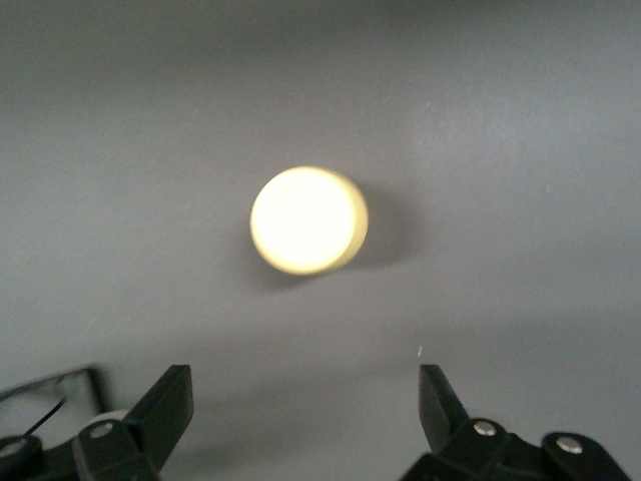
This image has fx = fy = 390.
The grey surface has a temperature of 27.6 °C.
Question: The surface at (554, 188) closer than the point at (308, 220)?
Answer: no

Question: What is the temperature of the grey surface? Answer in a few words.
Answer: 27.6 °C

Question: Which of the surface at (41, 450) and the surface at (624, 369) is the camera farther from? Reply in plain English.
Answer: Looks like the surface at (624, 369).

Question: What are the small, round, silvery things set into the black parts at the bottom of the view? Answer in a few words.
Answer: Screw or bolt heads

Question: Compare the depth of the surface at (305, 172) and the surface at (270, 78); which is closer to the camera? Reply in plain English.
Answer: Going with the surface at (305, 172).

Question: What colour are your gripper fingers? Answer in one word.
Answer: Black

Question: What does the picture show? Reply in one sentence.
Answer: A bright, round, pale yellow object stands out against a plain grey surface, with two black gripper fingers reaching in from the bottom corners.

